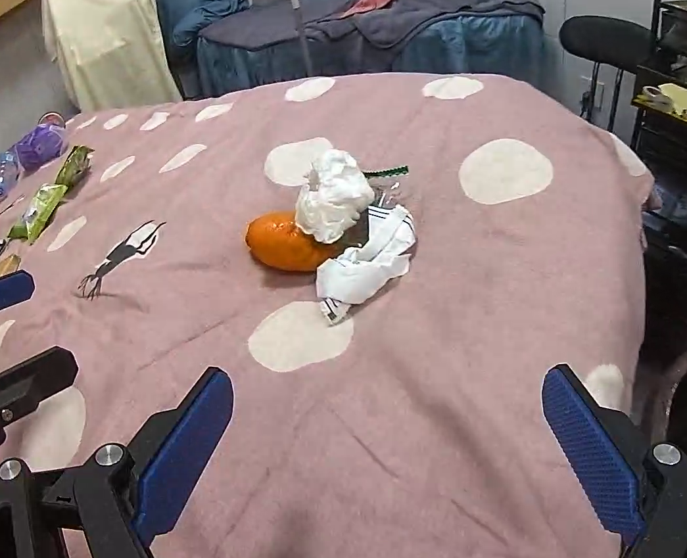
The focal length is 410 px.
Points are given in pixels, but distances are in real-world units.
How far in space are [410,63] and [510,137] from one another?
1.960 ft

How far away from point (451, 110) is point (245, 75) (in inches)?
51.06

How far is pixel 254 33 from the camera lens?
4.198 ft

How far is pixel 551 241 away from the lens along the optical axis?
0.22 metres

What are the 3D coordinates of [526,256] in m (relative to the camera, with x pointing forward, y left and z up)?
(0.218, -0.106, 0.013)

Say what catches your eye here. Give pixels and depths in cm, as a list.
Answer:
- crushed white wrapper (372, 264): 25.6 cm
- orange peel (283, 242): 28.4 cm
- crumpled white tissue (334, 196): 26.9 cm

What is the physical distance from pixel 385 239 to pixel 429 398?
4.95 inches

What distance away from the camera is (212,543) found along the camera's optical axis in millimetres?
131

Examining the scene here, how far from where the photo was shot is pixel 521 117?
318 millimetres

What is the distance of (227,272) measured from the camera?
0.972ft

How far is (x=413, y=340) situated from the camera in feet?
0.68

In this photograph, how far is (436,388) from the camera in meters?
0.17

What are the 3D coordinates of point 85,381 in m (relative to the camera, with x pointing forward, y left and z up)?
(0.221, 0.172, -0.068)

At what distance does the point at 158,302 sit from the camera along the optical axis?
10.65 inches

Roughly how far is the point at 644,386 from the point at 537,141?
84.3 centimetres

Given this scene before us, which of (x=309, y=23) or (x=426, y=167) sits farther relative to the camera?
(x=309, y=23)

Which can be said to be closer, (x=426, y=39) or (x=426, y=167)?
(x=426, y=167)

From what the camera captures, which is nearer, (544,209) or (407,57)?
(544,209)
